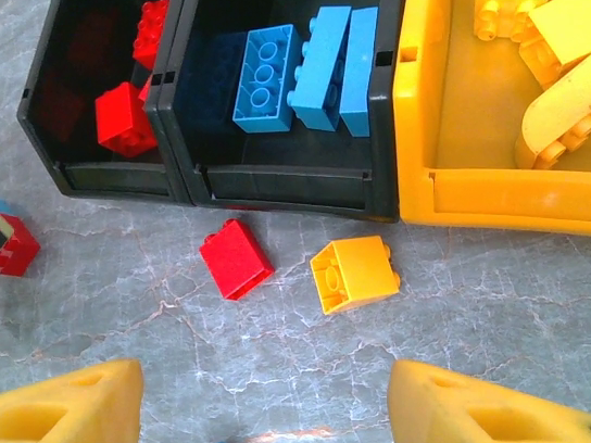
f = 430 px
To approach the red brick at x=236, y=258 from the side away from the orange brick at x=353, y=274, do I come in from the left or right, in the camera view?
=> left
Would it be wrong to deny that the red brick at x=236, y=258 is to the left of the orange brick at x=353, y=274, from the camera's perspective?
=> yes
